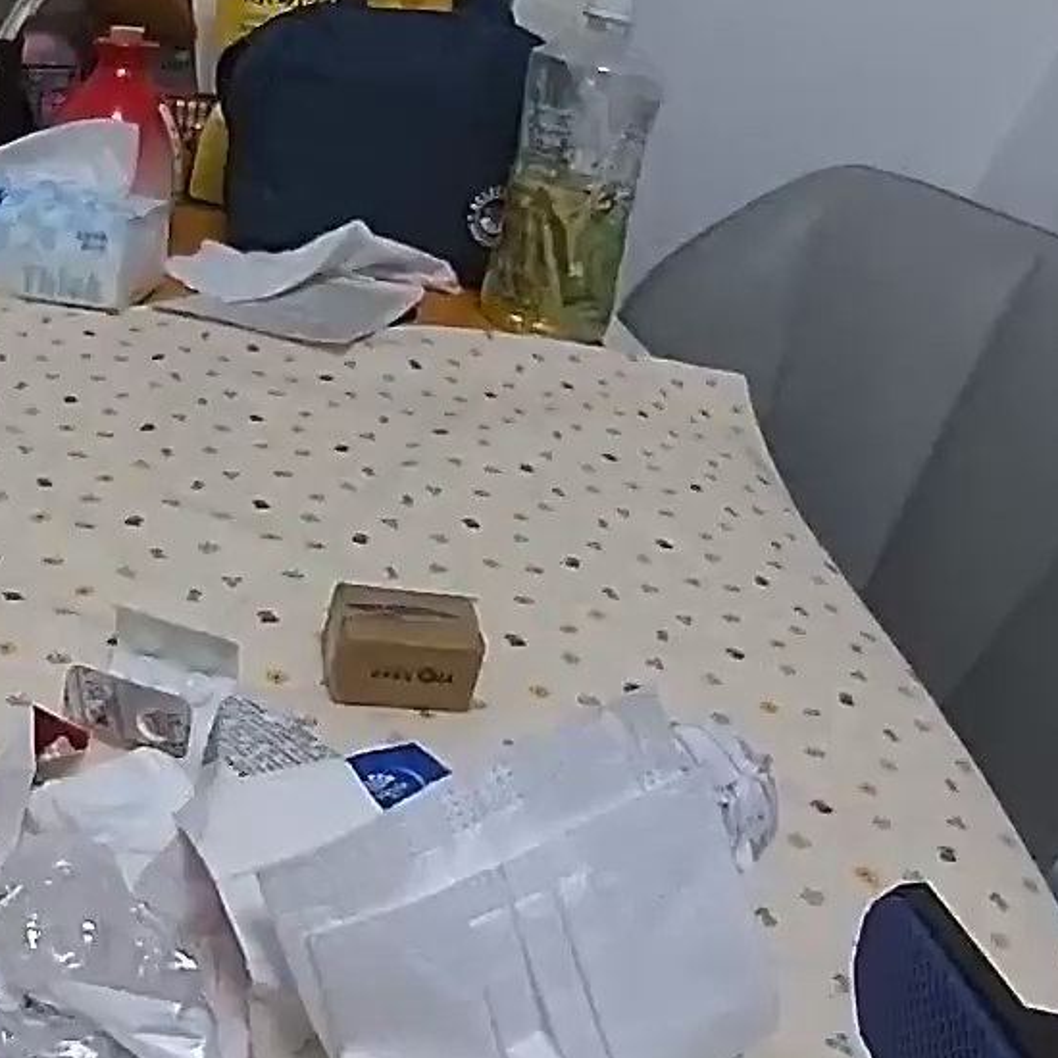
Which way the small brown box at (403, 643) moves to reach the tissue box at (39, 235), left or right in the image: left.
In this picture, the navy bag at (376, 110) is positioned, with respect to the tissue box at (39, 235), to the right.
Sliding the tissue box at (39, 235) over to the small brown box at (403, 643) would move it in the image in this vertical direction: down.
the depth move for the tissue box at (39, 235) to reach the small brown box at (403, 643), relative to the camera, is closer
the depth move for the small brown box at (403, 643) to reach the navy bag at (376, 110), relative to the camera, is farther
